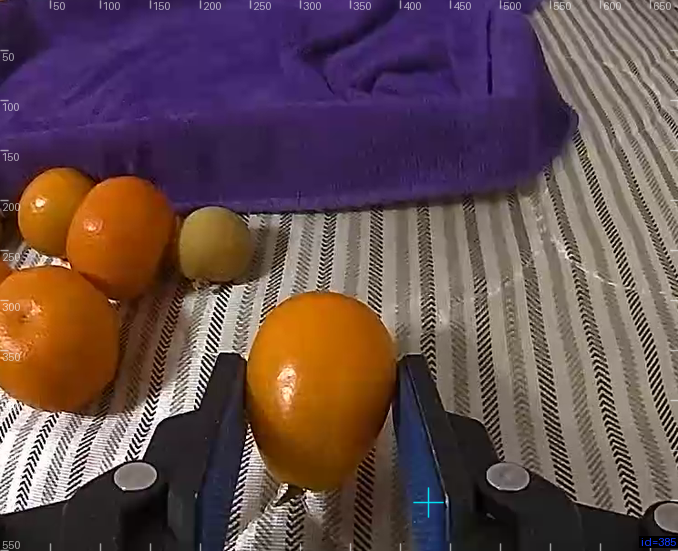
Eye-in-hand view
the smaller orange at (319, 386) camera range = 10.4 centimeters
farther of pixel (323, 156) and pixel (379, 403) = Pixel (323, 156)
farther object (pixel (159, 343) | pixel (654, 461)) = Pixel (159, 343)
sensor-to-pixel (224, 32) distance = 29.4 centimeters
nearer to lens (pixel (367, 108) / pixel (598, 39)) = Pixel (367, 108)
